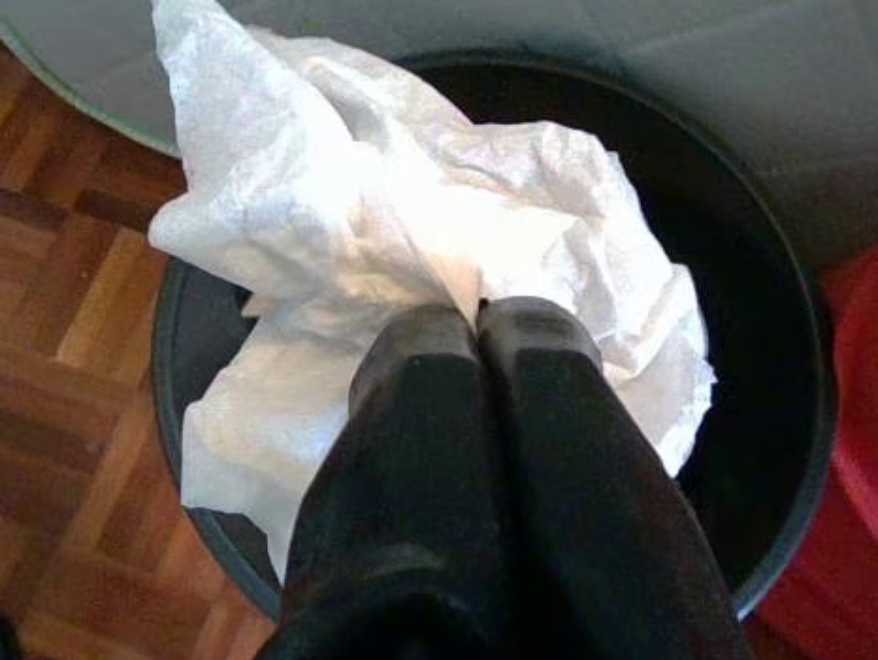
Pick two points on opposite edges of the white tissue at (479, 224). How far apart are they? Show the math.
True span ≈ 7.2 cm
Edge pixels: (190, 262), (637, 204)
Span in pixels = sqrt((637 - 190)^2 + (262 - 204)^2) = 451 px
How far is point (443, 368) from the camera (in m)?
0.069
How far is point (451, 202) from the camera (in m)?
0.107
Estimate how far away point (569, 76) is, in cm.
37.0
